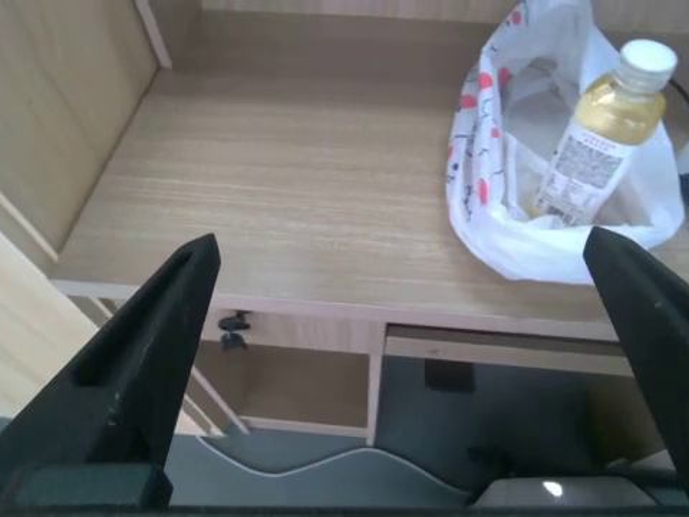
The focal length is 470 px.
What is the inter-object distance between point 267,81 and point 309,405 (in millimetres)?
611

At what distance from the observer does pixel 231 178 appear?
493mm

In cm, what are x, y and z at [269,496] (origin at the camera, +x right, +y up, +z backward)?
(-15.1, -47.7, -94.6)

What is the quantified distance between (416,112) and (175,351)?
0.50 m

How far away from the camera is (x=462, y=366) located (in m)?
1.08

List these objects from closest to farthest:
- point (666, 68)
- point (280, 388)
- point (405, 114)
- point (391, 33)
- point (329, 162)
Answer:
point (666, 68)
point (329, 162)
point (405, 114)
point (391, 33)
point (280, 388)

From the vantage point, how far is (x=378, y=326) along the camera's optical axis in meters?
0.47

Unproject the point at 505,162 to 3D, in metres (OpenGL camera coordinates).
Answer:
(0.169, 0.100, -0.496)

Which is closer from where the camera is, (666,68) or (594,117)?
(666,68)

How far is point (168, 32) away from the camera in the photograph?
1.917ft

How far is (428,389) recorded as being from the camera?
1047mm

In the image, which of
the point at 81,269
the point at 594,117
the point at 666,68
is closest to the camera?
the point at 666,68

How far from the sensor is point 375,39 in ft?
2.08

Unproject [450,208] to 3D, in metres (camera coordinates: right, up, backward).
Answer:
(0.096, 0.045, -0.434)

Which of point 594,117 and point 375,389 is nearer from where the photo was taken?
point 594,117

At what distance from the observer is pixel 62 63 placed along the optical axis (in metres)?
0.44

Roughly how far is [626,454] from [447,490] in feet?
1.13

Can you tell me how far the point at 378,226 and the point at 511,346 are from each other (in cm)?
18.6

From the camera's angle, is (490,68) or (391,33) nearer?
(490,68)

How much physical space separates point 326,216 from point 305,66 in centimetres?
24.5

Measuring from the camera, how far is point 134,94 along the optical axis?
556 millimetres

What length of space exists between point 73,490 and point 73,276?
42.4 cm

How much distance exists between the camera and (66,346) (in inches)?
23.75
